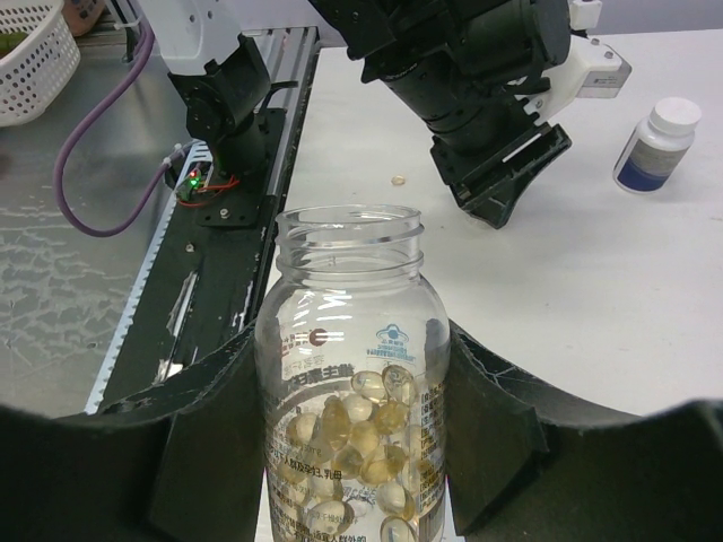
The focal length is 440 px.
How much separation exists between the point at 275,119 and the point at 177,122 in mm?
140

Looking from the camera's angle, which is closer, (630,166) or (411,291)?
(411,291)

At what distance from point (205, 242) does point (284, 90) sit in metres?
0.264

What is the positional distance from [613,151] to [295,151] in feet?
1.214

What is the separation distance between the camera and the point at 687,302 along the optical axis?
38.7cm

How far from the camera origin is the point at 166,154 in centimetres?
56.4

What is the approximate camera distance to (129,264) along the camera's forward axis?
1.534 feet

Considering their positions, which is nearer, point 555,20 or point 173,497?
point 173,497

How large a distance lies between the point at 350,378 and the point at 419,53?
248 millimetres

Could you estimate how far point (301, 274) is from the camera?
102 millimetres

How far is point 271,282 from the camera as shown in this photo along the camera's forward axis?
1.446ft

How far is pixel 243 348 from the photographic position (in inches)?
4.31

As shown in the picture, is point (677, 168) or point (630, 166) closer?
point (630, 166)

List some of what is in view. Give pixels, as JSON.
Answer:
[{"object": "clear uncapped bottle", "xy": [348, 373]}]

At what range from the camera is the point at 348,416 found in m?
0.098

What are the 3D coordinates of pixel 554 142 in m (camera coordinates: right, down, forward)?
(0.150, -0.101, 0.341)

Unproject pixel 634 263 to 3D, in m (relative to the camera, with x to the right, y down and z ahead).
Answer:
(0.257, -0.008, 0.412)

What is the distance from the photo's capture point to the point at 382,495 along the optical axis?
0.332 feet
